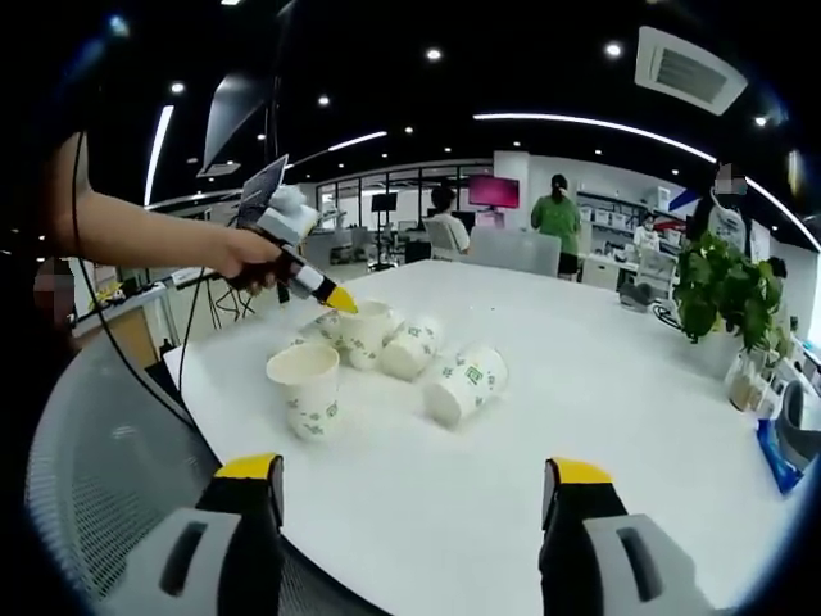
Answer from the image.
Tell which is farther away: the tipped cup at pixel [465, 383] or the upright cup at pixel [304, 385].
the tipped cup
I'm about to grab the tipped cup at pixel [465, 383]. How wide is it? In millimeters, please.
55 millimetres
Can u tell how long the tipped cup at pixel [465, 383] is
In millimeters, please.
100 millimetres
Kindly provide the distance between the upright cup at pixel [304, 385] and the tipped cup at pixel [465, 383]. In millimeters, please.
151 millimetres
